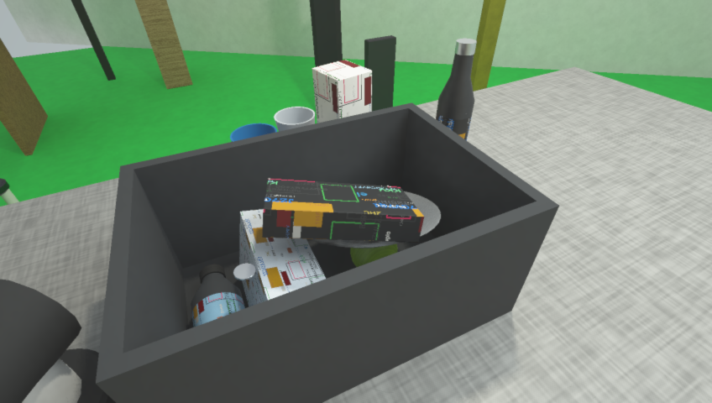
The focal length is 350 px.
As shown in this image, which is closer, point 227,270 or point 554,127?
point 227,270

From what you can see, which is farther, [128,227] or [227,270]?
[227,270]

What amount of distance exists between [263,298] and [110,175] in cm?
201.9

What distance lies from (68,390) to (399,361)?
313 mm

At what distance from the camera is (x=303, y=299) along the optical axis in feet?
0.831

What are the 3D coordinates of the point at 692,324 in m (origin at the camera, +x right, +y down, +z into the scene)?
(0.399, 0.146, 0.419)

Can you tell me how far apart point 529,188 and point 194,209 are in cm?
39.1

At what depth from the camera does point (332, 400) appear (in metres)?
0.359

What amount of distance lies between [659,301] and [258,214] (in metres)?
0.511

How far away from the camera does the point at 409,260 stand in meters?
0.280

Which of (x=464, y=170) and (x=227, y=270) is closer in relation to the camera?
(x=464, y=170)

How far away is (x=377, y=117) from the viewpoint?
0.486 meters

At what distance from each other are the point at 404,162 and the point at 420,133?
0.076 meters

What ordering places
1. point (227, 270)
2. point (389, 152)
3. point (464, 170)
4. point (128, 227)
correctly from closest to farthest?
point (128, 227) < point (464, 170) < point (227, 270) < point (389, 152)

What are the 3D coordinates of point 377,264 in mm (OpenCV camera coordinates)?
(17, 50, 277)

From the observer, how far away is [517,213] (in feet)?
1.055

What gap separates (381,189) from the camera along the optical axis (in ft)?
1.294

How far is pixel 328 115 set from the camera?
1.872ft

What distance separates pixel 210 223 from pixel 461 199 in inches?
12.99

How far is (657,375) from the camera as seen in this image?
1.225 feet

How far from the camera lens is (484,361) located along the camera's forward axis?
38.8cm

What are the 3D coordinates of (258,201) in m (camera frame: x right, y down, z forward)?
(-0.134, -0.001, 0.482)

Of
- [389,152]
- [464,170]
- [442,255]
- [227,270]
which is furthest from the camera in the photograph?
[389,152]
